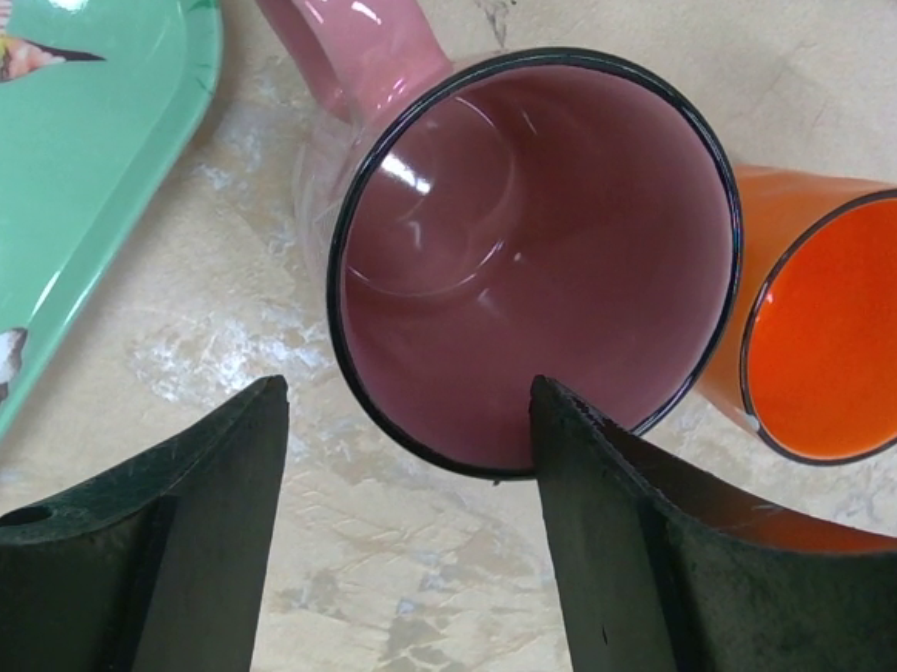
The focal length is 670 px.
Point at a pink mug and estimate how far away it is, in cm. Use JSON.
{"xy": [521, 208], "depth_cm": 20.7}
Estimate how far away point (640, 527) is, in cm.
8.0
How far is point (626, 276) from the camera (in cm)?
17.0
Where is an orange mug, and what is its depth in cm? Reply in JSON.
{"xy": [851, 336], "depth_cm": 24.0}
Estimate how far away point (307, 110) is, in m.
0.221
